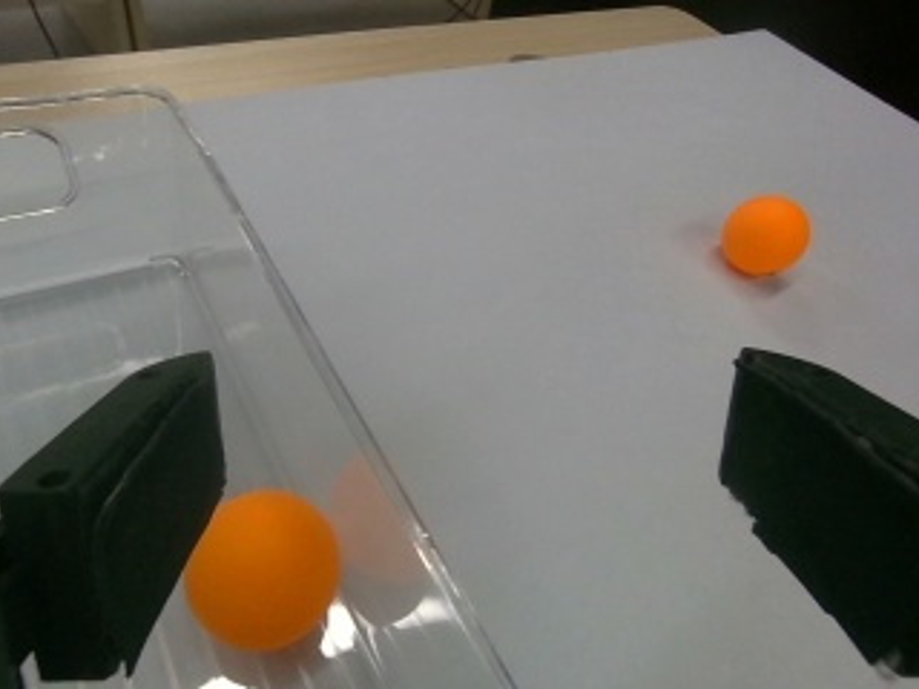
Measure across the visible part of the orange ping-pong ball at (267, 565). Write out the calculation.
Actual size: about 3.9 cm
Endpoints: (229, 643), (301, 499)
Apparent size = sqrt((301 - 229)^2 + (643 - 499)^2) = 161 px
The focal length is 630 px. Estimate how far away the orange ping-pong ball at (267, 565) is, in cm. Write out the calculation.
Depth = focal length * actual size / apparent size = 630 * 3.9 / 161 = 15.3 cm
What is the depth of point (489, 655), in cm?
11.2
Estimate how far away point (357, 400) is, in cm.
23.7
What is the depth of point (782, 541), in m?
0.082
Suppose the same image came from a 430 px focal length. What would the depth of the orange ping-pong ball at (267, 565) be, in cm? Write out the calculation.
Depth = focal length * actual size / apparent size = 430 * 3.9 / 161 = 10.4 cm
